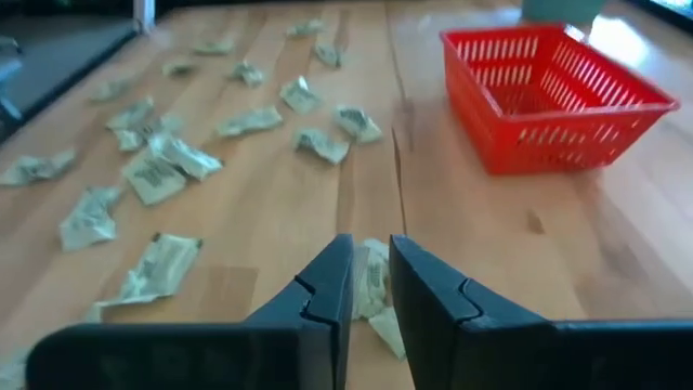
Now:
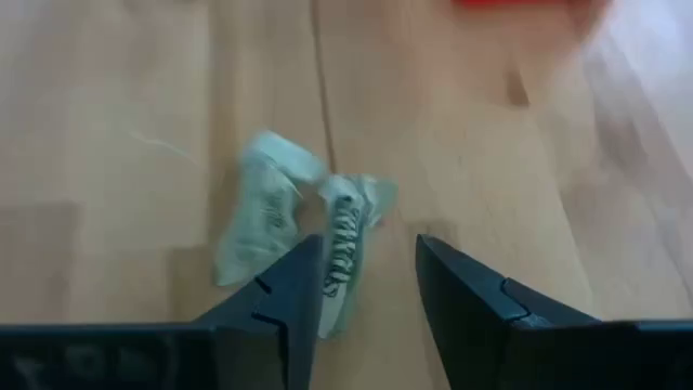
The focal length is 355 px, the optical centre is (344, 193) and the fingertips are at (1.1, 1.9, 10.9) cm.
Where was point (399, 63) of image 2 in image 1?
[452, 206]
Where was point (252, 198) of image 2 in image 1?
[363, 268]
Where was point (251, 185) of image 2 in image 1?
[361, 261]
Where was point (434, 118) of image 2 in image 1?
[477, 238]
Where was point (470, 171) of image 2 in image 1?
[503, 270]
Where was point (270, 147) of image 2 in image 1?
[372, 244]
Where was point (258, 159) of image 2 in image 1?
[365, 247]
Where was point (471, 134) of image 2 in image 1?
[503, 249]
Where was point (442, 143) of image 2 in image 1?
[483, 252]
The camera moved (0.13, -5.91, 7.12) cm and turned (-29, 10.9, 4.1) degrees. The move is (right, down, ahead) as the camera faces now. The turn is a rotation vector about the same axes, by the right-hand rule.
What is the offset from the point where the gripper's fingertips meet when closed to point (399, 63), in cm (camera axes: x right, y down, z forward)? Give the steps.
In image 1: (452, 206)
Lens distortion: small
Corrected for the turn = (452, 206) rotated by (29, -10.9, -4.1) degrees = (382, 10)
Disparity in y = 10 - 63 = -53 px
Pixels from centre = 10 - 193 = -183 px
Depth = (focal length * move down - pixels from centre * move ahead) / disparity = (355 * (-5.91) - (-183) * 7.12) / (-53) = (-2098.05 - (-1302.96)) / (-53) = -795.09 / (-53) = 15.0 cm
Right of the camera = (x - centre x) * depth / focal length = (399 - 344) * 15.0 / 355 = 2.3 cm
Down from the camera = (y - centre y) * depth / focal length = (63 - 193) * 15.0 / 355 = -5.5 cm
From the fingertips = (right, down, depth) - fingertips = (2.3, -5.5, 15.0) - (1.1, 1.9, 10.9) = (1.2, -7.4, 4.1) cm
Between the fingers? no
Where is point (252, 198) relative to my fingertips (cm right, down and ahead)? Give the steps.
In image 1: (363, 268)
Lens distortion: small
Corrected for the turn = (363, 268) rotated by (29, -10.9, -4.1) degrees = (292, 84)
Disparity in y = 84 - 198 = -114 px
Pixels from centre = 84 - 193 = -109 px
Depth = (focal length * move down - pixels from centre * move ahead) / disparity = (355 * (-5.91) - (-109) * 7.12) / (-114) = (-2098.05 - (-776.08)) / (-114) = -1321.97 / (-114) = 11.6 cm
Right of the camera = (x - centre x) * depth / focal length = (252 - 344) * 11.6 / 355 = -3.0 cm
Down from the camera = (y - centre y) * depth / focal length = (198 - 193) * 11.6 / 355 = 0.2 cm
From the fingertips = (right, down, depth) - fingertips = (-3.0, 0.2, 11.6) - (1.1, 1.9, 10.9) = (-4.1, -1.7, 0.7) cm
Between the fingers? maybe
